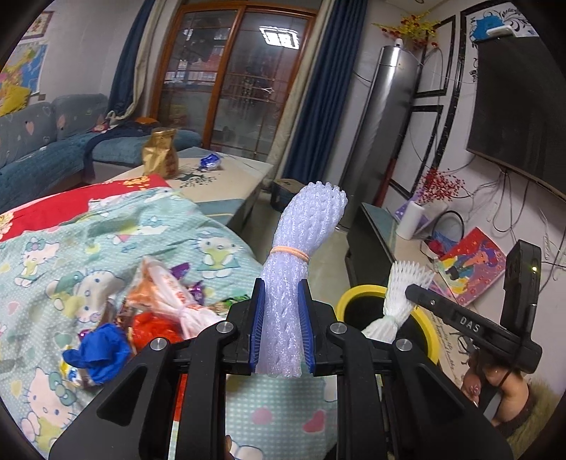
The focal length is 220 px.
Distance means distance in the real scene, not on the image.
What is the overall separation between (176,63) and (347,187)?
97.51 inches

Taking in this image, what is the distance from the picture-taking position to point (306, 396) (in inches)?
7.34

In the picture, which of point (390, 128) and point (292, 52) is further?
point (292, 52)

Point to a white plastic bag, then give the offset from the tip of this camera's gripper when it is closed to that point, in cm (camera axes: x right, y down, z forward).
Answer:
[173,290], offset (-11.5, 2.8, 7.7)

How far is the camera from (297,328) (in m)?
0.103

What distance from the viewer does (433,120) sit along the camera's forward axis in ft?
3.793

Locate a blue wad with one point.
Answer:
(97, 354)

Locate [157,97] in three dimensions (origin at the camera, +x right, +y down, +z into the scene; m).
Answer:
(-1.507, -1.646, 1.958)

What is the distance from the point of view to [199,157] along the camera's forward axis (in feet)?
4.545

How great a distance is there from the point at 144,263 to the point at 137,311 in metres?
0.074

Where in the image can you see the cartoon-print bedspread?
(71,248)

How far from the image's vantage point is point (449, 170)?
0.984 metres

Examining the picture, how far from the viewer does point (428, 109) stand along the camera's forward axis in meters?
1.216

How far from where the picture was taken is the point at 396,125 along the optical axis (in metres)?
1.511

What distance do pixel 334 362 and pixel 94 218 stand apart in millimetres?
433

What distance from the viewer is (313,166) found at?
201.1cm

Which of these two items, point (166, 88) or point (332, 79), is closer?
point (332, 79)

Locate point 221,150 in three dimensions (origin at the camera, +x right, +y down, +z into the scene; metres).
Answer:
(-0.705, -0.960, 2.363)

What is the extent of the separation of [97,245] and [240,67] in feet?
8.011

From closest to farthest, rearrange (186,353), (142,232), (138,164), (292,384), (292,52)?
(186,353)
(292,384)
(142,232)
(138,164)
(292,52)
